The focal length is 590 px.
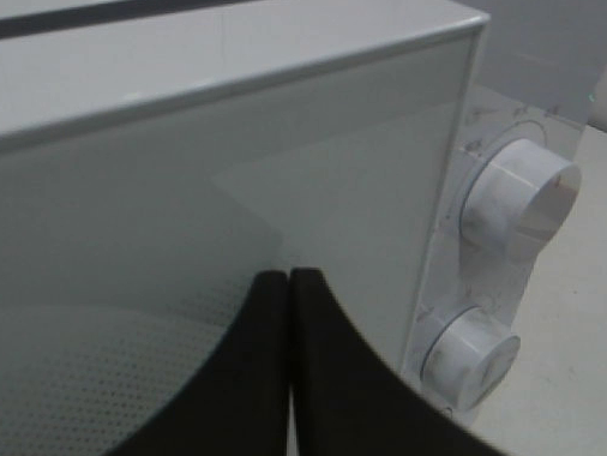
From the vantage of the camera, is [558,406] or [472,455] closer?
[472,455]

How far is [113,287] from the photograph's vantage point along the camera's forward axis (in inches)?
4.04

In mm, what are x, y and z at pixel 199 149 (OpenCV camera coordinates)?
(-18, -13, 99)

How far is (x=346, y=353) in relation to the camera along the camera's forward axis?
0.287 feet

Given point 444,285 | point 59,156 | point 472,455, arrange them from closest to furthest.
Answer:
point 472,455 → point 59,156 → point 444,285

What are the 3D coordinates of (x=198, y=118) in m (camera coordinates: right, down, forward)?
(-0.017, -0.018, 0.096)

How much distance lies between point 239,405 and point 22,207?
0.043m

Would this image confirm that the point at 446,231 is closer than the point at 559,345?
Yes

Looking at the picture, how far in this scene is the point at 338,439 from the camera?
6.6 cm

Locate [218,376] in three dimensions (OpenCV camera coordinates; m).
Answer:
(-0.011, 0.020, 0.081)

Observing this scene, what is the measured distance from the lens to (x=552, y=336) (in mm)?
400

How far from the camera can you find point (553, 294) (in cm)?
43.2

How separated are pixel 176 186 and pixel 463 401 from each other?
21.6cm

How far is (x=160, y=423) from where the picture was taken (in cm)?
7.0

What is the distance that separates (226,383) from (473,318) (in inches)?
8.87

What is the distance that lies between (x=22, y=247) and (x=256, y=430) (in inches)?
1.82

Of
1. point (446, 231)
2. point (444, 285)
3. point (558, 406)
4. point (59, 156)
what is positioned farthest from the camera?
point (558, 406)

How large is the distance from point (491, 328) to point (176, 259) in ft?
0.690

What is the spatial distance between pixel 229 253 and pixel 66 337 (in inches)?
1.30

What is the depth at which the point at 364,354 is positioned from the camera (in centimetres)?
8.7

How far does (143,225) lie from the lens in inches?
3.93

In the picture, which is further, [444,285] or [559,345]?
[559,345]

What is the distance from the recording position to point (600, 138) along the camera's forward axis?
2.033 ft
